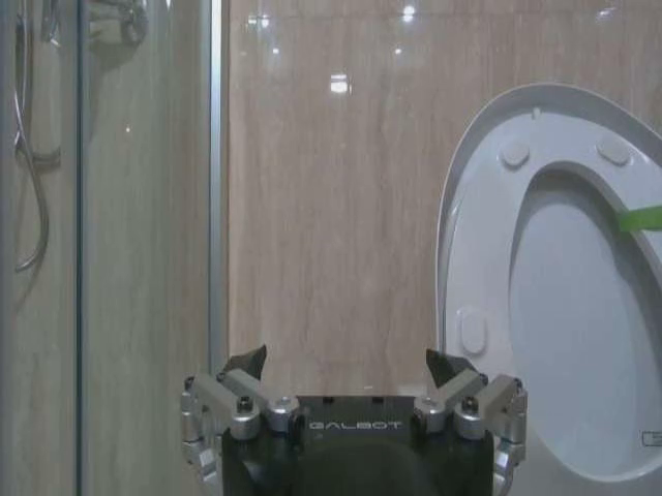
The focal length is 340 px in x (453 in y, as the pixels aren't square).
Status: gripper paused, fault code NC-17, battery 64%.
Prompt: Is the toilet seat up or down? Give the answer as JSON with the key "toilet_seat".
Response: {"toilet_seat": "up"}

Prompt: What's the 3D distance the lid @ (498, 196) to the spot at (497, 42) in cm?
Response: 40.2

Prompt: Let me check the distance from the spot at (212, 55) to the spot at (530, 31). Report lengths in cm.
Response: 67.3

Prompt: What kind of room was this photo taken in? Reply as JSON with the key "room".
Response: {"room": "bathroom"}

Prompt: What distance is the spot at (287, 335) from the camera at in cm?
Response: 73.8

Prompt: From where this photo was taken, how far away is the spot at (603, 458) in cm?
Response: 43.4

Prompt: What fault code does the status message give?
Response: The fault code is NC-17.

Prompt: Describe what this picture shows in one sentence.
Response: A robot gripper with silver and black fingers is in a bathroom, with a white toilet seat on the right, a shiny beige wall behind and glass shower panels on the left.

